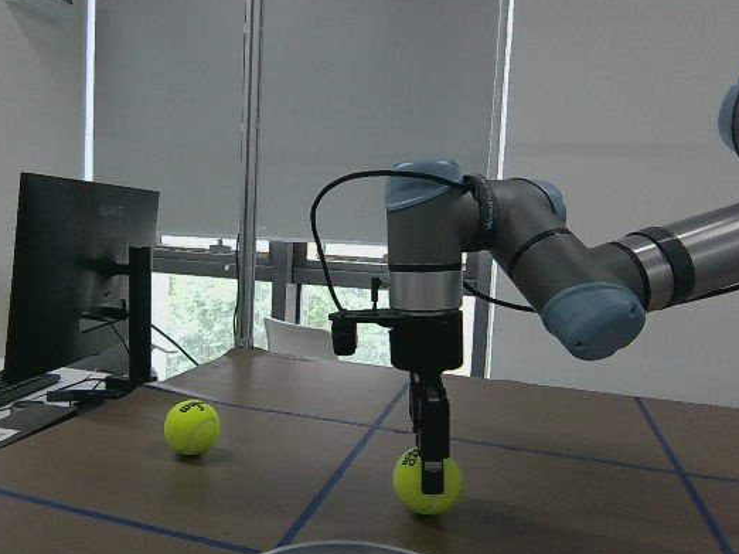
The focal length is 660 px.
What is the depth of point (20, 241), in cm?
93.7
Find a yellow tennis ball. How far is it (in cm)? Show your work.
Pixel: (191, 421)
Endpoints: (191, 400), (191, 455)
Size in the image = 455 - 400 = 55 px
Actual size ≈ 6.6 cm
Distance = focal length × actual size / size in the image = 660 × 6.6 / 55 = 79.2 cm
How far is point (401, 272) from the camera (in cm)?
64.1
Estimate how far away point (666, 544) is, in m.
0.64
